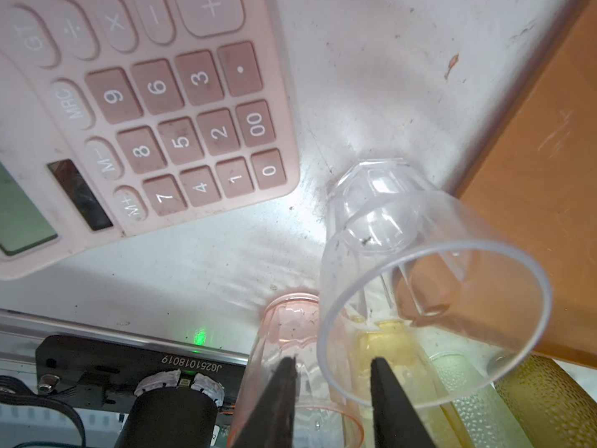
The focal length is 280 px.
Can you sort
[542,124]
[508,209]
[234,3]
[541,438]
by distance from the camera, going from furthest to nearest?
[541,438], [508,209], [542,124], [234,3]

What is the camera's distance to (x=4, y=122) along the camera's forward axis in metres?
0.122

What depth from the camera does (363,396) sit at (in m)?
0.116

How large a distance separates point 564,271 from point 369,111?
195 millimetres

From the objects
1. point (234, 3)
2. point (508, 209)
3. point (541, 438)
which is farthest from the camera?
point (541, 438)

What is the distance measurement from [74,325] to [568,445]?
35.8cm

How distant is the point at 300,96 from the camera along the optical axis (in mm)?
139

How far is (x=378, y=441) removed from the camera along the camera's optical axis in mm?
79

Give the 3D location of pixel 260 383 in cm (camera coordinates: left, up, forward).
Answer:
(1.9, -8.0, 15.6)

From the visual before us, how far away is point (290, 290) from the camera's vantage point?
0.204 metres

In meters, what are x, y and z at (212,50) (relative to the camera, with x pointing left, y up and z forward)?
(0.034, 0.066, 0.118)

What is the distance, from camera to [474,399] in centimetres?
20.2

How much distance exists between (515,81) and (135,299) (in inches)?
10.34

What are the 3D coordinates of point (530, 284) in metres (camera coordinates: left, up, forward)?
(-0.082, -0.020, 0.090)

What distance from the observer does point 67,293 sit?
0.205m

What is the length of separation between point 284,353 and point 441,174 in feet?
0.437

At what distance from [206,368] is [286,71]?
21.5 cm

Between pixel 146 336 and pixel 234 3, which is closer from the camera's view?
pixel 234 3

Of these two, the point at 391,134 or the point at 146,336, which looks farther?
the point at 146,336

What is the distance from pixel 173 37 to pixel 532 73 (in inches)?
6.63

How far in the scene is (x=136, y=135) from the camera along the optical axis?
129 millimetres

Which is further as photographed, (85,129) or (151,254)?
(151,254)

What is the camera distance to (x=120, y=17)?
0.110 meters
